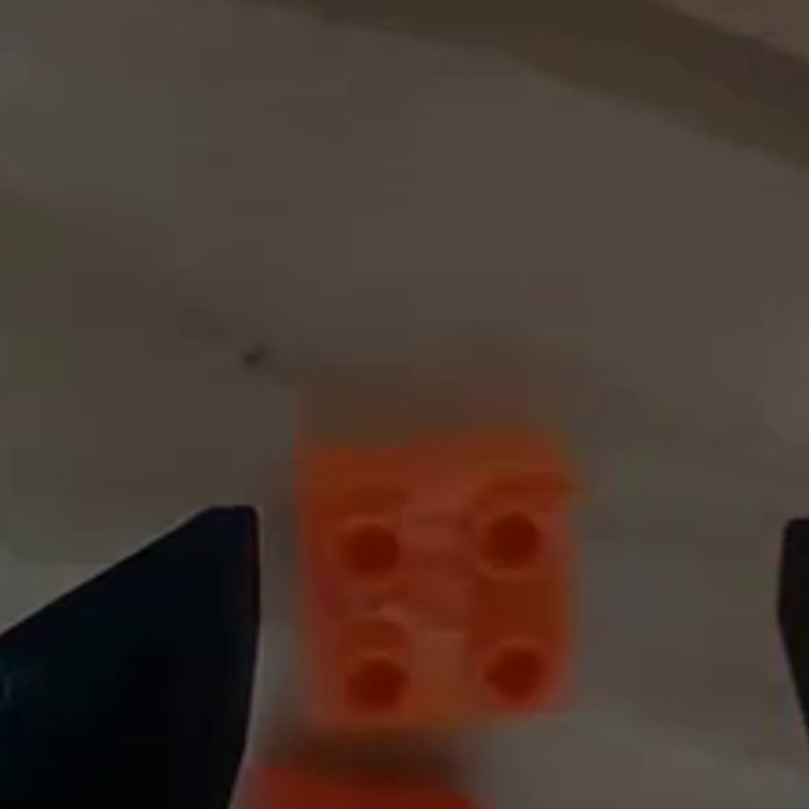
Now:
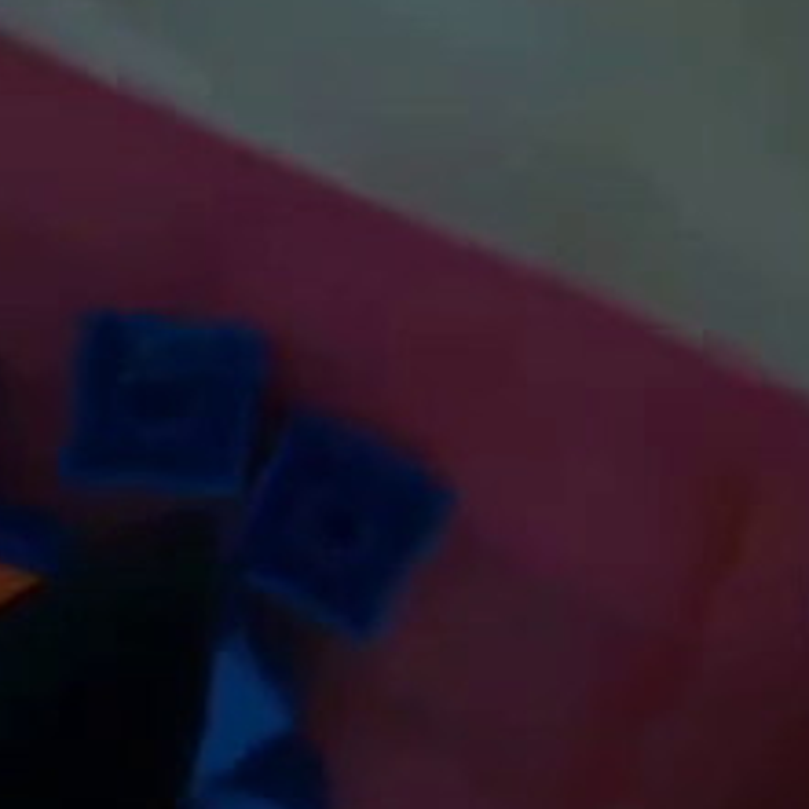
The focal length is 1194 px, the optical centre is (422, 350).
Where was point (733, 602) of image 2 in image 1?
out of view
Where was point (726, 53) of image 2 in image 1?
out of view
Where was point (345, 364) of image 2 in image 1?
out of view
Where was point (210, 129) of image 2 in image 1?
out of view
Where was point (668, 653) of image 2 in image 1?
out of view
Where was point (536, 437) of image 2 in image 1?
out of view
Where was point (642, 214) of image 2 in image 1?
out of view
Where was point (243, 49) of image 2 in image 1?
out of view
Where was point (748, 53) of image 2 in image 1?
out of view
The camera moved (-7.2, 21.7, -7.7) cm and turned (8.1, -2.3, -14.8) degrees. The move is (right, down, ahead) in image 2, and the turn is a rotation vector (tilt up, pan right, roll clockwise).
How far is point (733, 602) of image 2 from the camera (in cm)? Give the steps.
In image 1: out of view, so can't triangulate
Depth ≈ 24.6 cm
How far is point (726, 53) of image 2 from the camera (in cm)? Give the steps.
In image 1: out of view, so can't triangulate
Depth ≈ 23.9 cm
